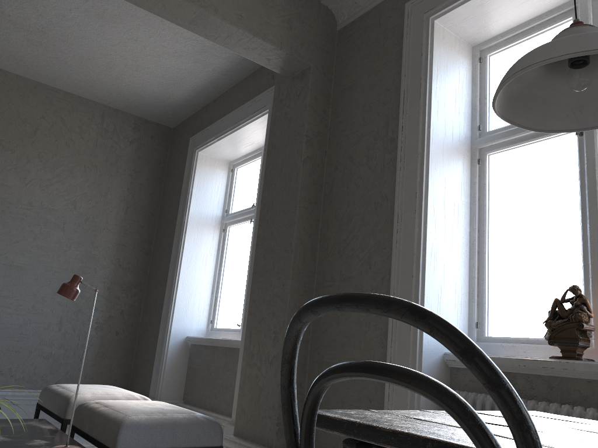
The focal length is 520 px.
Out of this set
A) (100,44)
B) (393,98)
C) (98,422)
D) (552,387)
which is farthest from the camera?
(100,44)

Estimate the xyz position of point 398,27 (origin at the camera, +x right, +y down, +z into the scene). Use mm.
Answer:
(484, -1230, 3239)

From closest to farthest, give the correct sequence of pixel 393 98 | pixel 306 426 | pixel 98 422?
pixel 306 426 < pixel 98 422 < pixel 393 98

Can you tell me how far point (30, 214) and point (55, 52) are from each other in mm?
1586

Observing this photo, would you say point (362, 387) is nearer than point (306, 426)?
No

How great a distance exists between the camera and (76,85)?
5.31 metres

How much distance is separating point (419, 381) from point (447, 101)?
102 inches

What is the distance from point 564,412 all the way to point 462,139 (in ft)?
5.12

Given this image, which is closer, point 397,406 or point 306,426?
point 306,426

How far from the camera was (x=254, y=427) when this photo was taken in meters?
3.16

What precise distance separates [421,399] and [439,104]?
1584 millimetres

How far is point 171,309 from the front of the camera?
16.3 ft

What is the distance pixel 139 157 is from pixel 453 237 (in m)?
4.20

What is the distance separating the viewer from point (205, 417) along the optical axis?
2.83m

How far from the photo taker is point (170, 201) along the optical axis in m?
5.70

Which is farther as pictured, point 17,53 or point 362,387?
point 17,53

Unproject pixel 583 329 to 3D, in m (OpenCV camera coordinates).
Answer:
(1.10, 0.45, 2.18)

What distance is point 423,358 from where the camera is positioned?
99.7 inches

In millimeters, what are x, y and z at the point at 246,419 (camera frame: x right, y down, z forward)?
(-472, 1227, 3250)

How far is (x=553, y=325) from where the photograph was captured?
7.43 ft

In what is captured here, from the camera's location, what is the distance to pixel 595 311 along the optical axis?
230cm

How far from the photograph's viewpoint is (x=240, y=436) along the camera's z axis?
3254 mm

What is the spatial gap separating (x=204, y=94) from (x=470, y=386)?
13.0 feet
